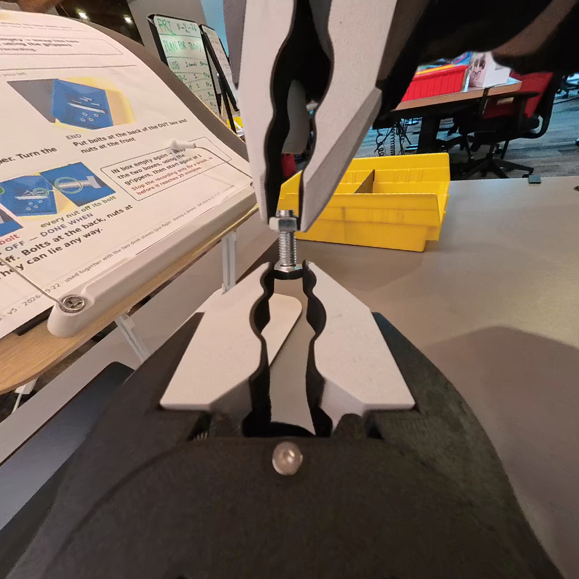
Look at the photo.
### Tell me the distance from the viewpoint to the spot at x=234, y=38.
Estimated at 11.3 cm.

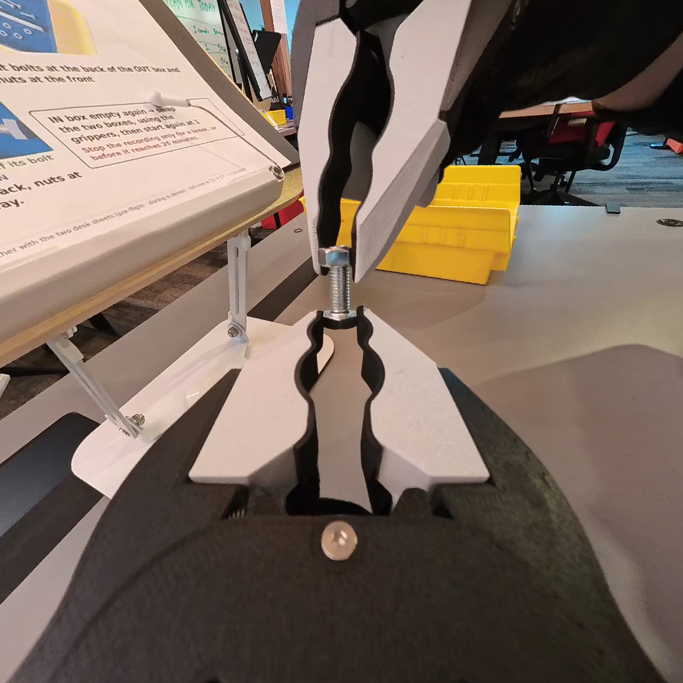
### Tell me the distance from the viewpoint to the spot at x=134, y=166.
Estimated at 17.2 cm.

